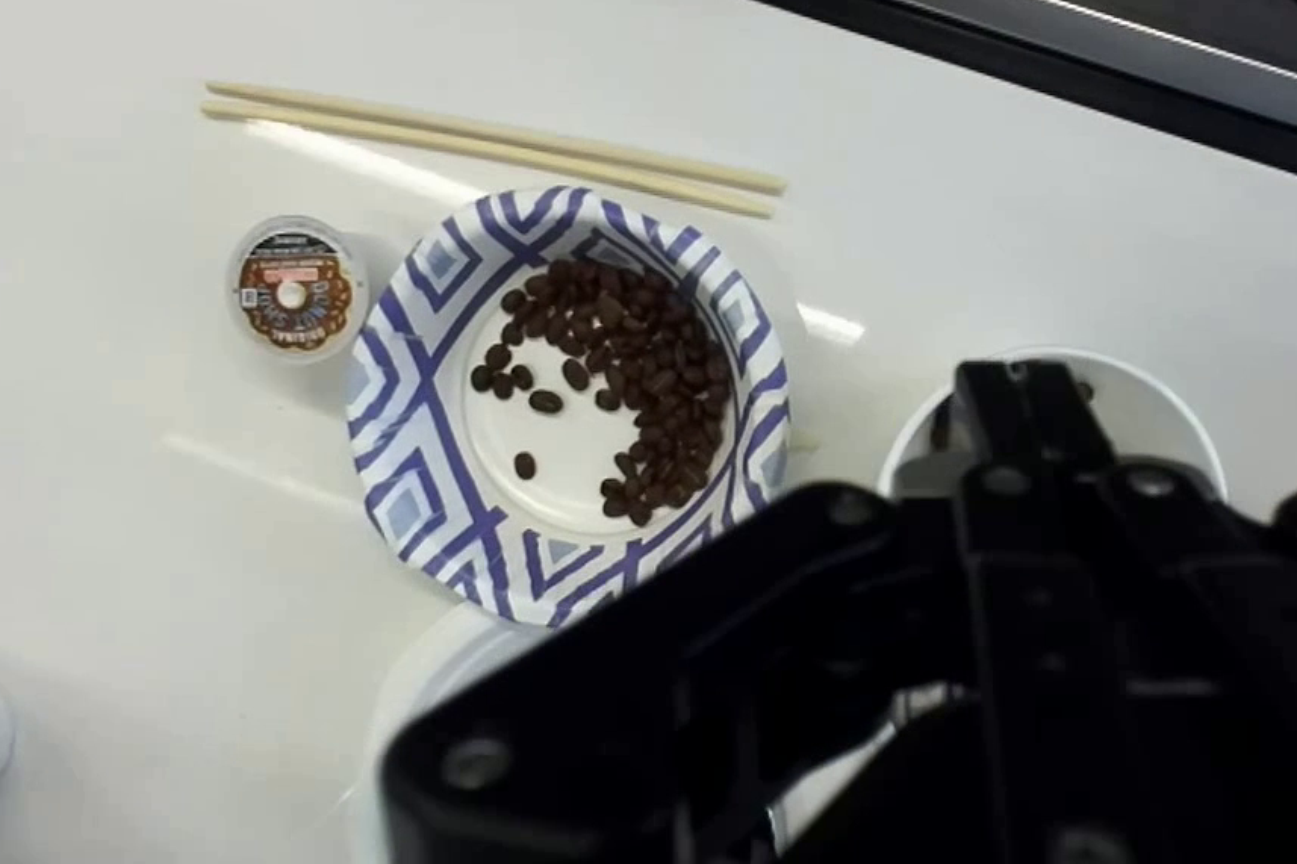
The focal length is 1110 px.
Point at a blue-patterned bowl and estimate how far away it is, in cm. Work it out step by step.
Position in the image: (513, 536)
Edge pixels: (366, 508), (742, 279)
Size in the image = √((742 − 366)² + (508 − 279)²) = 440 px
Real size ≈ 15.2 cm
Depth = focal length × real size ÷ size in the image = 1110 × 15.2 ÷ 440 = 38.3 cm
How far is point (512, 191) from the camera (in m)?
0.37
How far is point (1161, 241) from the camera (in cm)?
38.2
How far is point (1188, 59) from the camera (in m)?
0.42
